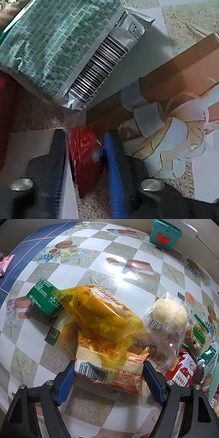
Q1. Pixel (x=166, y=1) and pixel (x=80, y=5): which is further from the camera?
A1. Pixel (x=166, y=1)

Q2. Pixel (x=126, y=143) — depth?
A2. 139 mm

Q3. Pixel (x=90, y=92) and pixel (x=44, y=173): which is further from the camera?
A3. Pixel (x=90, y=92)

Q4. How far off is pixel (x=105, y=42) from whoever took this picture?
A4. 115 mm

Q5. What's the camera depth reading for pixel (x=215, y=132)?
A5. 137 mm

